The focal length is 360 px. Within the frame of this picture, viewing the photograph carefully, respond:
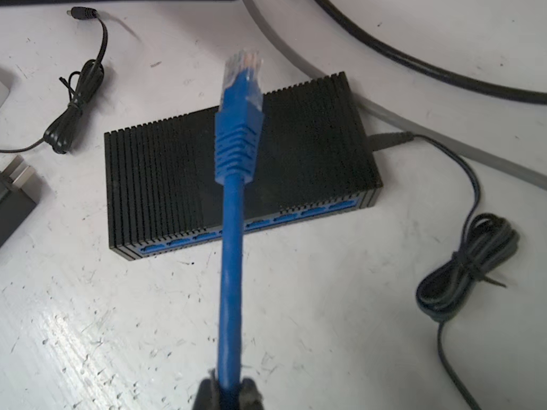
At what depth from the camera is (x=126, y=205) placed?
0.592 ft

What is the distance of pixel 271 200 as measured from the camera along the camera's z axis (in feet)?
0.589

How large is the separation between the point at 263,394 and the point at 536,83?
0.725ft

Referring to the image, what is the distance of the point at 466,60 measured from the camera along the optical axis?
23.0 centimetres

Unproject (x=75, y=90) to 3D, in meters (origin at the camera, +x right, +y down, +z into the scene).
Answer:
(-0.131, -0.071, 0.219)

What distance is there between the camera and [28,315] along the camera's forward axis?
19.1cm

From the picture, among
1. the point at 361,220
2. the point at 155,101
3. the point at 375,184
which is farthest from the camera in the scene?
the point at 155,101

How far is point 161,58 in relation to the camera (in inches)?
9.50

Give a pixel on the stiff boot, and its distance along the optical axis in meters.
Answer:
(238, 143), 0.106 meters

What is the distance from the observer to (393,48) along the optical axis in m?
0.230

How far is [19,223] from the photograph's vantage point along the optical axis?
20.6cm

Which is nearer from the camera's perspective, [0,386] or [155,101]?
[0,386]

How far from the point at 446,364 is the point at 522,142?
0.393 feet

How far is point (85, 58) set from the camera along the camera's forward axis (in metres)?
0.244

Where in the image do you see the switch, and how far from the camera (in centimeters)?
[316, 138], 18.8 centimeters

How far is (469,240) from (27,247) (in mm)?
242

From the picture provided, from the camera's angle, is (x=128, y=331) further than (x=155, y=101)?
No

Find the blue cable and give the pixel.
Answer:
(230, 286)

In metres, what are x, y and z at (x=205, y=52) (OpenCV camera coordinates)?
(-0.048, -0.099, 0.241)

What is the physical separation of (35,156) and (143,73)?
91mm
